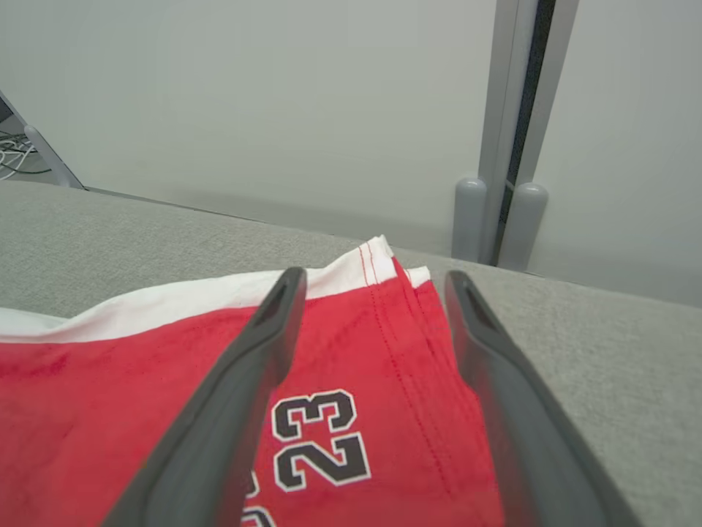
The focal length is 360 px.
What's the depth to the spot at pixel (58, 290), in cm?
24.2
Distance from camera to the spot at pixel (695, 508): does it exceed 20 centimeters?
No
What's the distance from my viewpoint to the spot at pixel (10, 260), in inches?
10.9
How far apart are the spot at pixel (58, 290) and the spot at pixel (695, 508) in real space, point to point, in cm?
34.8
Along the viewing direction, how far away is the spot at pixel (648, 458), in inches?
5.0
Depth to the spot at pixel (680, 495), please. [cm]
11.9
